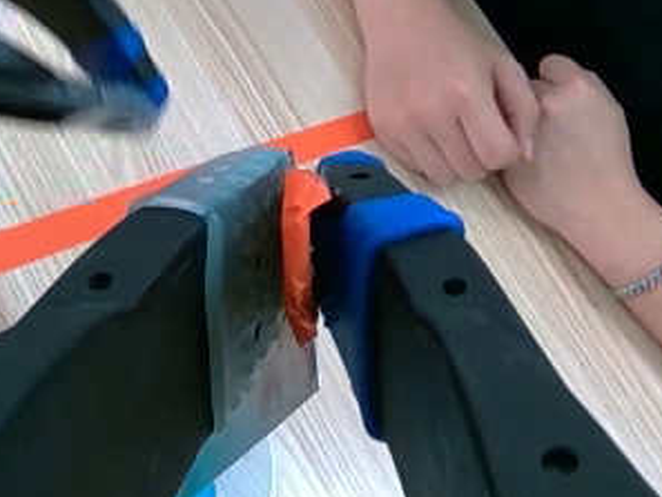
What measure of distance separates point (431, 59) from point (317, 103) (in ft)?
0.247

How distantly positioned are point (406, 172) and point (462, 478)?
0.473m

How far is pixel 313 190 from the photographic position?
0.393 ft

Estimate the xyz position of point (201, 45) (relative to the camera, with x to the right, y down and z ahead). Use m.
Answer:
(-0.076, -0.121, 0.516)

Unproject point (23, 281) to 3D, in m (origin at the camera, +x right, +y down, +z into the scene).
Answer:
(-0.142, 0.015, 0.416)

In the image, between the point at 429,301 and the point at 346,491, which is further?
the point at 346,491

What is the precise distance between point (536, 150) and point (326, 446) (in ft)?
0.736

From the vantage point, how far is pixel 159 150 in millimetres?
475

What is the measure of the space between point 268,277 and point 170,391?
2.8 centimetres

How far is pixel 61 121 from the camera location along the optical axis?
0.846 feet

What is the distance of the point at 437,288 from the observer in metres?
0.091

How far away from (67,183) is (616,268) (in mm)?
331

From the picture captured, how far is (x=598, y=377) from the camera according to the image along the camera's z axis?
1.757ft

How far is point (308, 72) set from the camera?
21.30 inches

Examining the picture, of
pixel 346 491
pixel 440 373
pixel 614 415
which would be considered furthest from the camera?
pixel 614 415

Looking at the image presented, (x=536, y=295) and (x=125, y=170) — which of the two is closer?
(x=125, y=170)

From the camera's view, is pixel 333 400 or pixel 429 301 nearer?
pixel 429 301

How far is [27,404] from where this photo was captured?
0.239 ft

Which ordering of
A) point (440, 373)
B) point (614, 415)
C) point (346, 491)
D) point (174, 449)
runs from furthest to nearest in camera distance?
point (614, 415), point (346, 491), point (174, 449), point (440, 373)

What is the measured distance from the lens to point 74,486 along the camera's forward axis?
0.082m

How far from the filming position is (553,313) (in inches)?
21.32

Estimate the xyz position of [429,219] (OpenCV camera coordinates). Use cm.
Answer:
(1.2, -0.4, 10.4)
